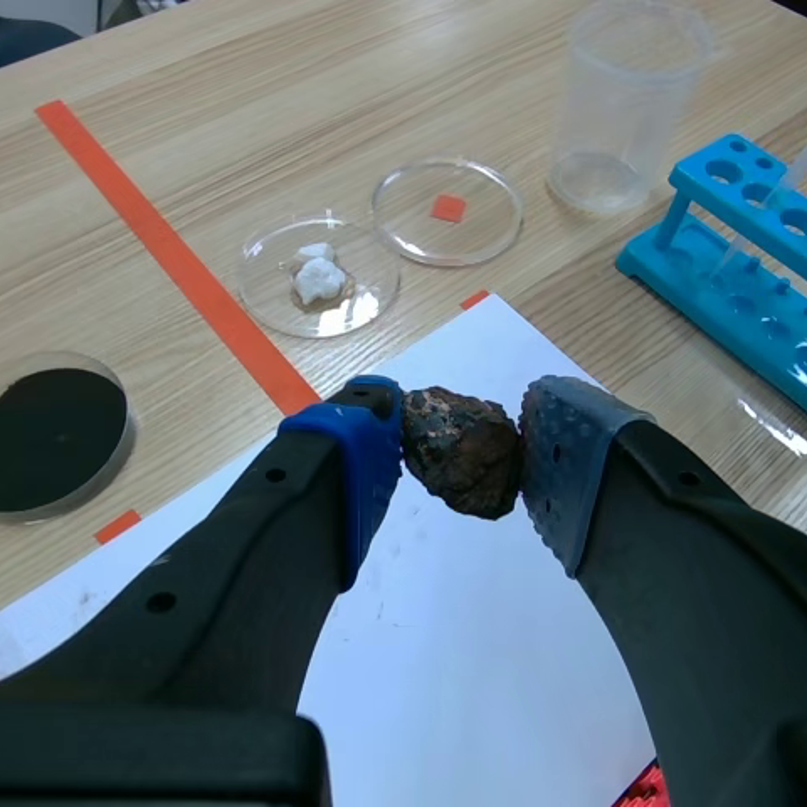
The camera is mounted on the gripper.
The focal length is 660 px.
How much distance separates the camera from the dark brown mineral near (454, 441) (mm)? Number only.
139
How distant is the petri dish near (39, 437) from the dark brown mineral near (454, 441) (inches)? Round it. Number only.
10
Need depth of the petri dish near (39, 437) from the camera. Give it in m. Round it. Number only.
0.32
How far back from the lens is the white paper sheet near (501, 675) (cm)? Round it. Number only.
27
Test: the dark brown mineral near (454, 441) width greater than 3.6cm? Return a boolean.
false
